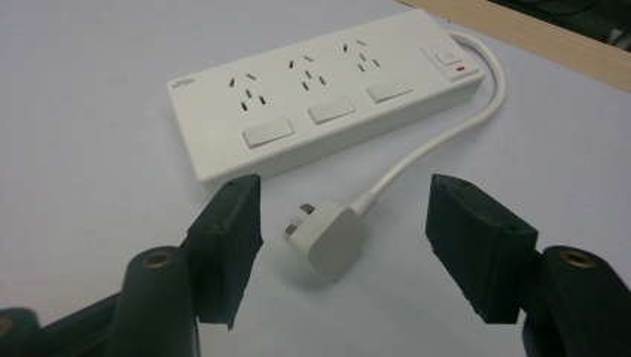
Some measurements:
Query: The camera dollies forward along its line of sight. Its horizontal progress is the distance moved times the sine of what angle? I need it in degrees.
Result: 29°.
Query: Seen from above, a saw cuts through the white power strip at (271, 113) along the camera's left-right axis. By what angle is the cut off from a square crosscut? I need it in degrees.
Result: 60°.
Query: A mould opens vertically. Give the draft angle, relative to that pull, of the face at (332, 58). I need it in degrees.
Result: 89°.
